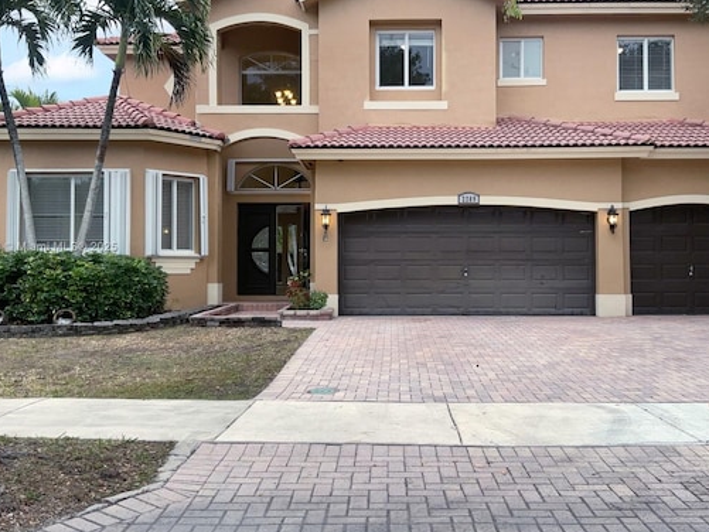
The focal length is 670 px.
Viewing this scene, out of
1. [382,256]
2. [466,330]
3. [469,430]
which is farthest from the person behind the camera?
[382,256]

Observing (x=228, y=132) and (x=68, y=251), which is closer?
(x=68, y=251)

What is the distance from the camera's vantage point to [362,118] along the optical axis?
17.0 meters

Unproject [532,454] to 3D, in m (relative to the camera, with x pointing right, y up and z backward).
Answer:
(1.54, -1.63, -5.74)

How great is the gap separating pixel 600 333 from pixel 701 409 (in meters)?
5.67

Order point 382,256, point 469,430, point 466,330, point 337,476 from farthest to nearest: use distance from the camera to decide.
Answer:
point 382,256
point 466,330
point 469,430
point 337,476

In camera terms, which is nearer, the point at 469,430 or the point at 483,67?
the point at 469,430

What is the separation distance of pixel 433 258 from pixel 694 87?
29.6ft

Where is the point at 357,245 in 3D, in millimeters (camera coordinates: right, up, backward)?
(74, 491, -15854)

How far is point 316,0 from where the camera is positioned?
1700cm

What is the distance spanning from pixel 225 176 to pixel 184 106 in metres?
2.15

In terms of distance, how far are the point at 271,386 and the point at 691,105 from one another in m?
15.0

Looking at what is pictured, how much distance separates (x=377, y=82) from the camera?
17.2 metres

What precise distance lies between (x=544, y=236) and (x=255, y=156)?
8.06m

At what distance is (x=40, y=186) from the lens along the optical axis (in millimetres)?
15721

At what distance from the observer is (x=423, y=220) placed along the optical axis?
15793 millimetres

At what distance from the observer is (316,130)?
1764 centimetres

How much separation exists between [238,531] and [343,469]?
1.27m

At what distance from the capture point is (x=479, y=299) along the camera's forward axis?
51.3 feet

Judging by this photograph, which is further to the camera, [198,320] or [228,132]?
[228,132]

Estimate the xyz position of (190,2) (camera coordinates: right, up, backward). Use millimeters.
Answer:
(-3495, 5635, -14278)

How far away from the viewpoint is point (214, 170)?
17.3m

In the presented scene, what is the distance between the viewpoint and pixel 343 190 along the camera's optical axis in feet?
51.3
